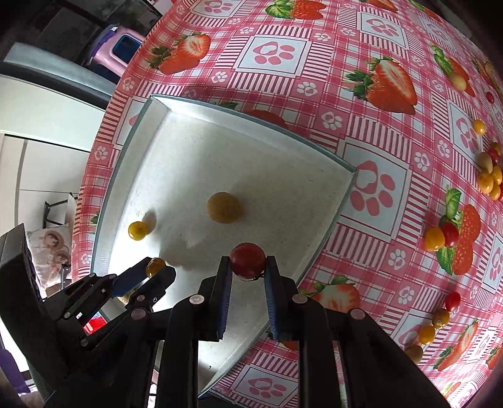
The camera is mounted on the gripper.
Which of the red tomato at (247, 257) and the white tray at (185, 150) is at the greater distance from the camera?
white tray
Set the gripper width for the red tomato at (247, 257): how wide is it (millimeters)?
21
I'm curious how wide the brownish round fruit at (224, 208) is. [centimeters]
2.8
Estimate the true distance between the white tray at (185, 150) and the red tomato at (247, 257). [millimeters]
128
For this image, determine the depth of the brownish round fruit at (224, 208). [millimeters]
145
